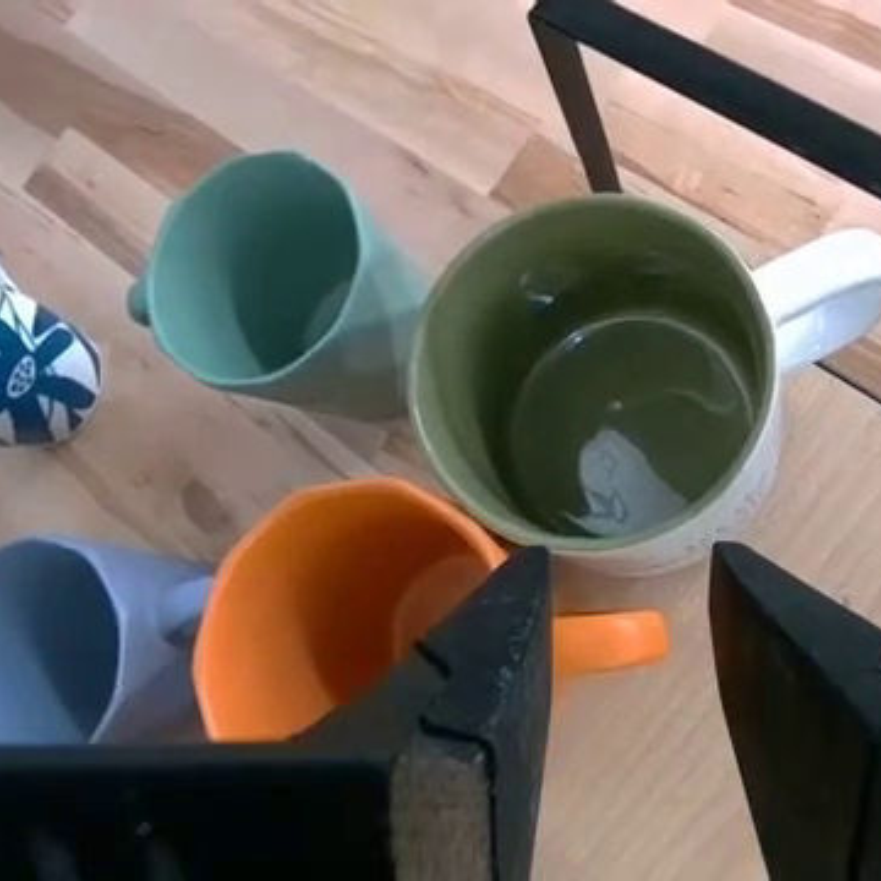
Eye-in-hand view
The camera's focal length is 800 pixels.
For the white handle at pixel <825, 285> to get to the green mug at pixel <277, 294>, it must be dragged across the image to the left.
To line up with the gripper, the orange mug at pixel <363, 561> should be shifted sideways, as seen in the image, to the right.
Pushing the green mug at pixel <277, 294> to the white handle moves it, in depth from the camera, closer
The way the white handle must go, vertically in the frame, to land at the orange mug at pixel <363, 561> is down.
